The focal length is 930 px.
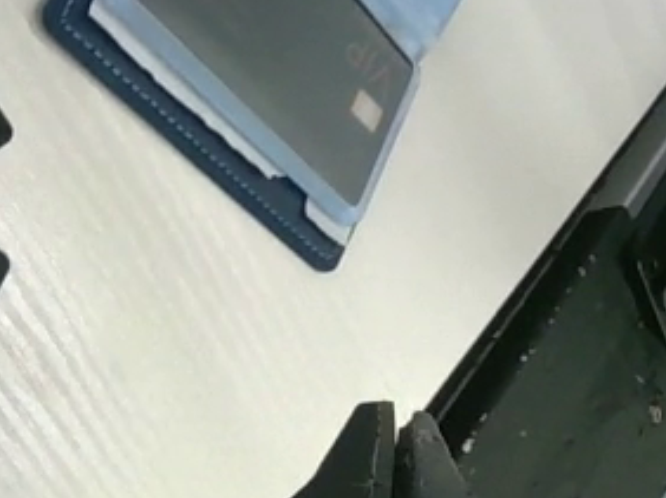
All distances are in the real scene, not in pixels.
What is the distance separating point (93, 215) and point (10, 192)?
2.0cm

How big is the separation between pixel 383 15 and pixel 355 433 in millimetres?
176

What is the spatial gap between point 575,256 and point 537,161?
1.75 inches

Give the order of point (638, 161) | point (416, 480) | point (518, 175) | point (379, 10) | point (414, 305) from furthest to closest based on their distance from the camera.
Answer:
point (638, 161) → point (518, 175) → point (414, 305) → point (379, 10) → point (416, 480)

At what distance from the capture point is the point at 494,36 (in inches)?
13.39

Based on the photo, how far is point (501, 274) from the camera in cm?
33.2

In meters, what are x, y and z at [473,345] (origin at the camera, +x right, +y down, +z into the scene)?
(0.049, 0.034, 0.319)

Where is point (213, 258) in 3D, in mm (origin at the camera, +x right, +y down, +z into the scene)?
(-30, 3, 239)

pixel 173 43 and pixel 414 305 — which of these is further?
pixel 414 305

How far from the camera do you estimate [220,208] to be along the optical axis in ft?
0.794

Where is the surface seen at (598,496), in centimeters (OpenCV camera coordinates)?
(10.7, 10.0, 35.9)

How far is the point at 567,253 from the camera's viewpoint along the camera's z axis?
14.50 inches

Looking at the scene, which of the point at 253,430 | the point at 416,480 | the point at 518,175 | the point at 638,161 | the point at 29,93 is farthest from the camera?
the point at 638,161

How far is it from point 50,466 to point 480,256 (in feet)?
0.568

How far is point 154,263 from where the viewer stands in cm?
22.6

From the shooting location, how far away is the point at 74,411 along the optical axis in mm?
207

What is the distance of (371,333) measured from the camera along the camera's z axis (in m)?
0.280

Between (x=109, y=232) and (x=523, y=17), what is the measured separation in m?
0.203

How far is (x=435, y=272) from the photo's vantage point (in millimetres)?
305

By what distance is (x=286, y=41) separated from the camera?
0.249 meters

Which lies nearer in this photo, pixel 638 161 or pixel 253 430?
pixel 253 430

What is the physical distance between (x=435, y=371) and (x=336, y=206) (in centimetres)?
7.4

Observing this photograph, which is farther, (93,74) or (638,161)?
(638,161)
